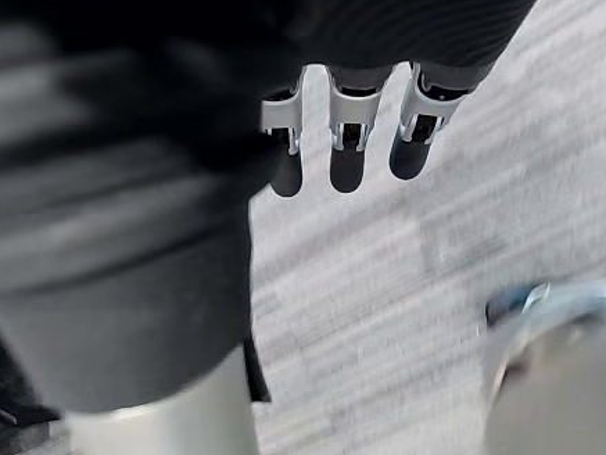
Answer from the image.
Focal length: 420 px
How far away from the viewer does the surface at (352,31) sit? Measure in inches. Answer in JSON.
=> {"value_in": 2.5}
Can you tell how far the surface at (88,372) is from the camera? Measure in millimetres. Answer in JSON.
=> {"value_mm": 60}
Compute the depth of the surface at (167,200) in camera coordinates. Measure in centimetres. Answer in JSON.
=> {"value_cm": 5.3}
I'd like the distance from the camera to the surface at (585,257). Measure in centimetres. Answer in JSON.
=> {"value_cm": 49.0}
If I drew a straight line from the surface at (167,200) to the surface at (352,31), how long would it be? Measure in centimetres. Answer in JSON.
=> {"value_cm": 3.8}
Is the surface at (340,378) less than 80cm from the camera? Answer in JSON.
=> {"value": true}
